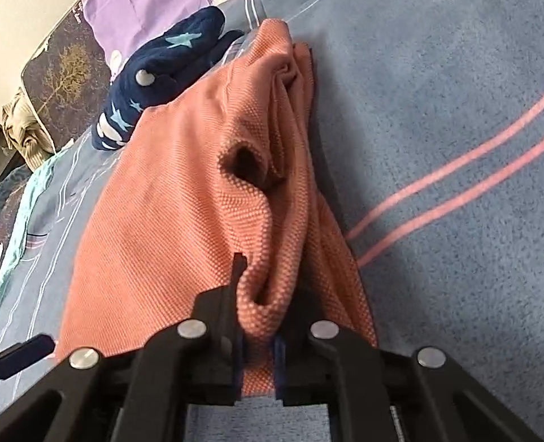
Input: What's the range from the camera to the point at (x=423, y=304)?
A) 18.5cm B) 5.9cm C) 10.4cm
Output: C
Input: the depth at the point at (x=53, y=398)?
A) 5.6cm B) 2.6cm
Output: A
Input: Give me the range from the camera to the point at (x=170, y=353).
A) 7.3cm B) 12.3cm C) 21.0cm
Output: A
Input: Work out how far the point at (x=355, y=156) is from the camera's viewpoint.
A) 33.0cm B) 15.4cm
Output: B
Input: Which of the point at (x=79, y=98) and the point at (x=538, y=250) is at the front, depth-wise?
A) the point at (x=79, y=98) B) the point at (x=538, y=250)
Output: B
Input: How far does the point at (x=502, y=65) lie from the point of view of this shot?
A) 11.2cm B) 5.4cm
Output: A
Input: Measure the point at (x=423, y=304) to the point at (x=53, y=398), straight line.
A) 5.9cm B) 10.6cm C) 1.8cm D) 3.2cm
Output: B
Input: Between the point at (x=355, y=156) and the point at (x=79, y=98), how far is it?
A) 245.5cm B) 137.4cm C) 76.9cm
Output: B
